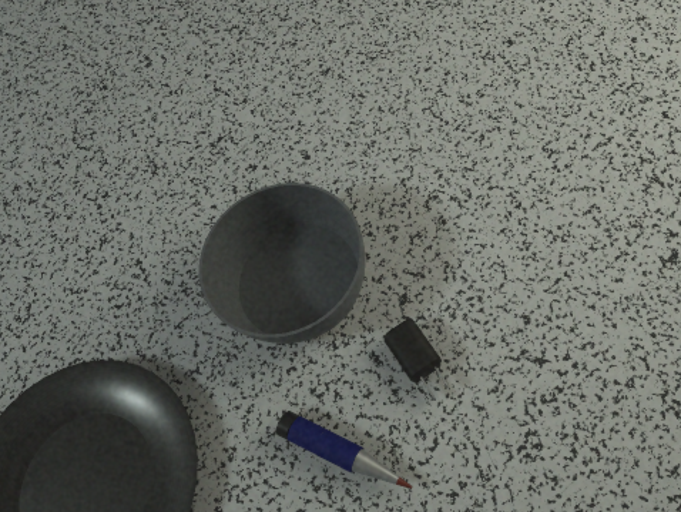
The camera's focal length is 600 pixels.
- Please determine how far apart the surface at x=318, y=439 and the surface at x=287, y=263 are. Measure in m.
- 0.149m.
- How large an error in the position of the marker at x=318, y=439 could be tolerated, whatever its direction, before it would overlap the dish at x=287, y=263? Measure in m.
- 0.049m.
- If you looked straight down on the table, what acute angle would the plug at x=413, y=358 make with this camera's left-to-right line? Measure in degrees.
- 59°.
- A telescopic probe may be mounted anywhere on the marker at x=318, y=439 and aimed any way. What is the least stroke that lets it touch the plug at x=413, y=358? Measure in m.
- 0.056m.
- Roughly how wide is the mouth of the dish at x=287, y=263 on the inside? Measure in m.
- 0.121m.
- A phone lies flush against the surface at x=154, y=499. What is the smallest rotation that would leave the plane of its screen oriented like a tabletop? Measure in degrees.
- 22°.
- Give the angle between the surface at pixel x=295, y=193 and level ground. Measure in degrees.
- 83°.
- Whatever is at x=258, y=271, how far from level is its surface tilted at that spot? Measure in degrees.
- 0°.
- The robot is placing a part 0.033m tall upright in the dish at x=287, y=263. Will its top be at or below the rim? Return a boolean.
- True
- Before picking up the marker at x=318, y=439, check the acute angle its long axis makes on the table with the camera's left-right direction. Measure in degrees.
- 28°.
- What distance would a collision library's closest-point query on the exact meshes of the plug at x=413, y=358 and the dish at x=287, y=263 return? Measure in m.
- 0.033m.
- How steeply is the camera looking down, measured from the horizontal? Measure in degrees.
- 62°.
